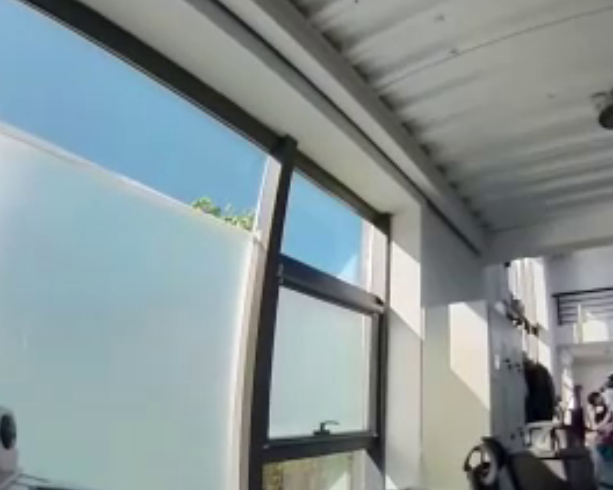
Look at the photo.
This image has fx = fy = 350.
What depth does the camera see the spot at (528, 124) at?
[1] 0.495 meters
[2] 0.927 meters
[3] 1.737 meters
[3]

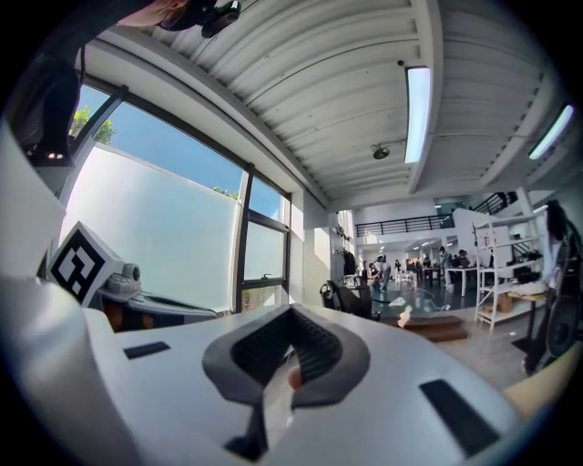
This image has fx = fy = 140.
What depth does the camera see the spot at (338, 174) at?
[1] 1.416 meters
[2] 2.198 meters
[2]

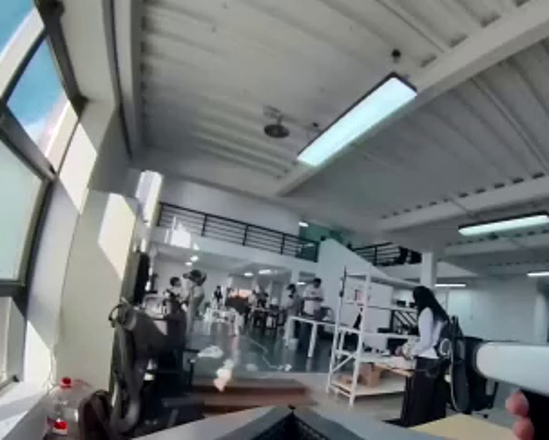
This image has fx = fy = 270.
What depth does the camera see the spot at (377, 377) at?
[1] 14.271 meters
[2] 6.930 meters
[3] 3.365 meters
[3]

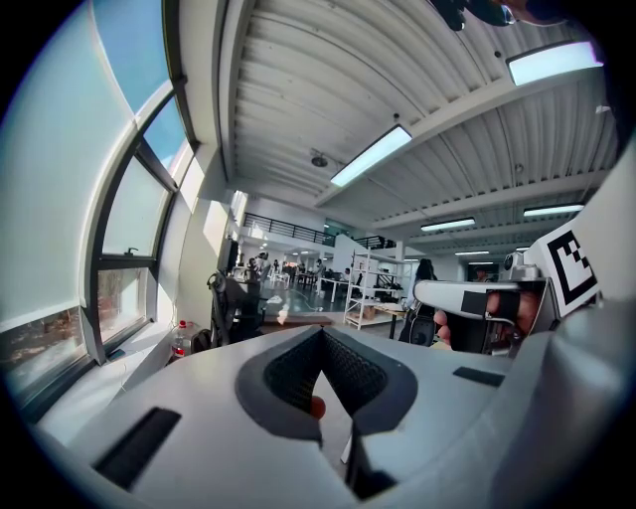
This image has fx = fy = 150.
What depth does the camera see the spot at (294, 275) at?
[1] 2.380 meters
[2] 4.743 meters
[2]

